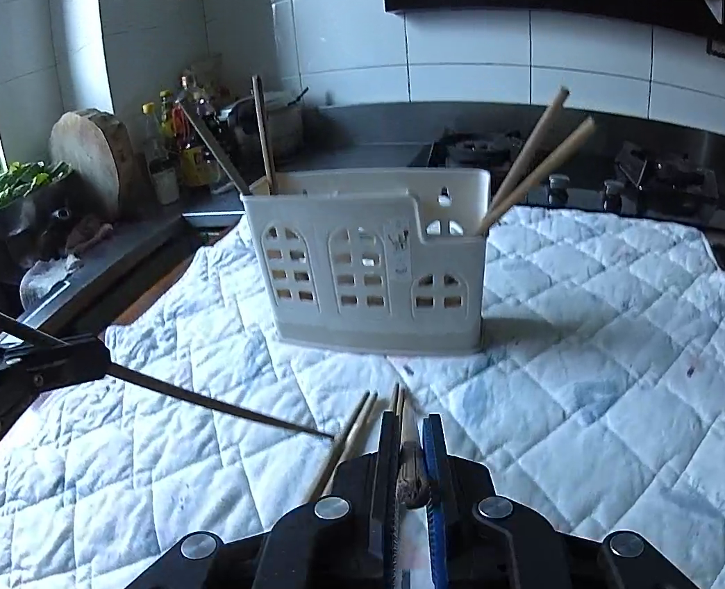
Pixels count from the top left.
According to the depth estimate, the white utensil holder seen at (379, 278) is 13.1 inches from the camera.
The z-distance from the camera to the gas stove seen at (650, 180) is 27.8 inches.
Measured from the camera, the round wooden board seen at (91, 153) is 31.1 inches away.
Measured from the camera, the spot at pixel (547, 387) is 12.1 inches away.
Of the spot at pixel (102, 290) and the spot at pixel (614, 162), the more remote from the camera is the spot at pixel (614, 162).
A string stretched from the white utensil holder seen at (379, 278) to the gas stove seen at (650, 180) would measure 28.1 inches.
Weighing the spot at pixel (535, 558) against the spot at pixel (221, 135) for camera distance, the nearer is the spot at pixel (535, 558).
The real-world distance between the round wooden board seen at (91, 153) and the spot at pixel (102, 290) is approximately 14.1 inches.
